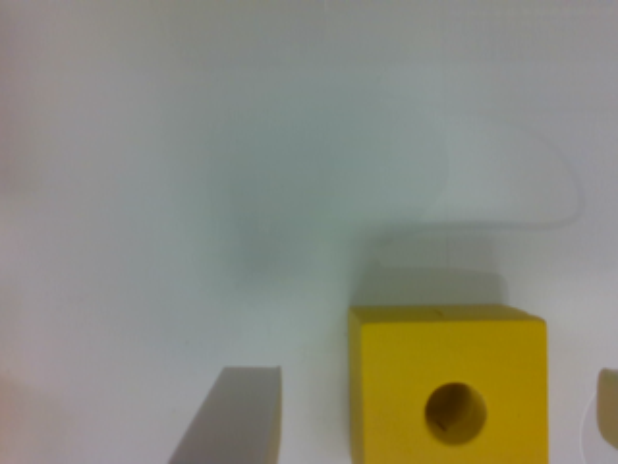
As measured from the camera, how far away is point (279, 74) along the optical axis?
0.185 metres

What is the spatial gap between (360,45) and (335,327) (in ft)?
0.291

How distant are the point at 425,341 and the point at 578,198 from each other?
0.242 ft

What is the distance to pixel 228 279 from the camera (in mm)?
185

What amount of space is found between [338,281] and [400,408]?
0.045 meters

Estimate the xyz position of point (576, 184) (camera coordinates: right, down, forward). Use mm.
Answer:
(84, -15, 189)

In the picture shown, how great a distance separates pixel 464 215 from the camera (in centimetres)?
18.8

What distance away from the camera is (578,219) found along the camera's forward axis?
0.621 feet

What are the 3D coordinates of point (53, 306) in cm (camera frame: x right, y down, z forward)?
(-7.9, 2.3, 18.3)

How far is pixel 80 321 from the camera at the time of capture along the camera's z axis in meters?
0.183

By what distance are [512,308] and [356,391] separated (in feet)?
0.181

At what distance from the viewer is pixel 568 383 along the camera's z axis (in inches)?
7.46

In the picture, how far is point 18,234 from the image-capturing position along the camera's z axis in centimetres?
18.2

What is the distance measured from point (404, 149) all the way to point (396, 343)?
6.3 cm

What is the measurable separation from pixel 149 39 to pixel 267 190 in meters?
0.058

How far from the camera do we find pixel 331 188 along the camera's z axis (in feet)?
0.610

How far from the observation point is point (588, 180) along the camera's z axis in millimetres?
189

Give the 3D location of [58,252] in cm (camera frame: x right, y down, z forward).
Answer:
(-7.7, 0.7, 18.3)
